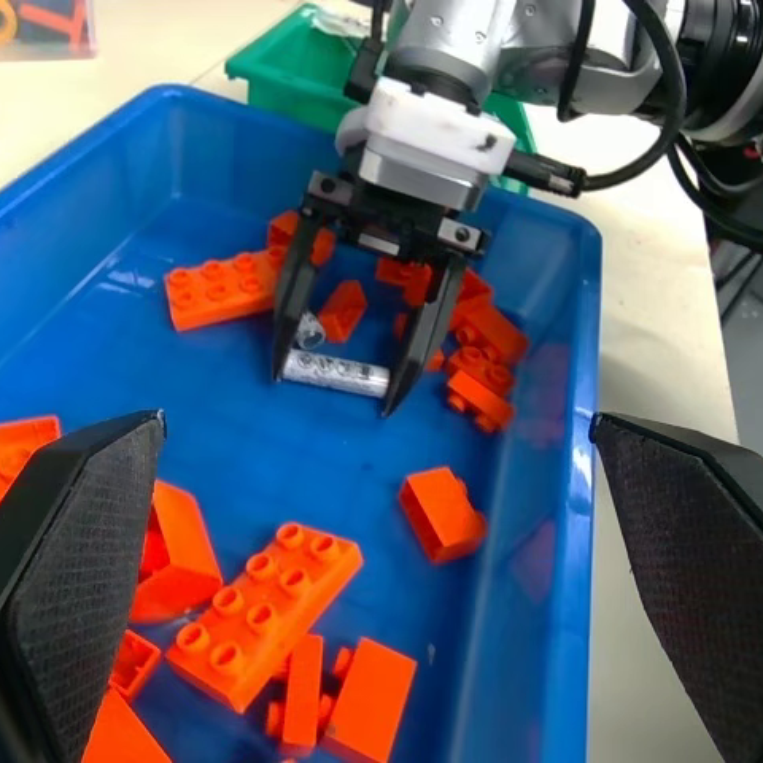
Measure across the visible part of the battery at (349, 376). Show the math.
Actual size ~ 4.5 cm
Endpoints: (285, 363), (389, 384)
Size in pixels = sqrt((389 - 285)**2 + (384 - 363)**2) = 106 px
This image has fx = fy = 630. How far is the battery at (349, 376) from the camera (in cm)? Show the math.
Depth = focal length * actual size / size in pixels = 630 * 4.5 / 106 = 26.7 cm
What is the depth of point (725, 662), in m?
0.07
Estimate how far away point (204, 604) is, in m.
0.20
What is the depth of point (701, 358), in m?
0.35
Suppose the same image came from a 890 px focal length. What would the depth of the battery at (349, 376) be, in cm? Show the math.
Depth = focal length * actual size / size in pixels = 890 * 4.5 / 106 = 37.8 cm
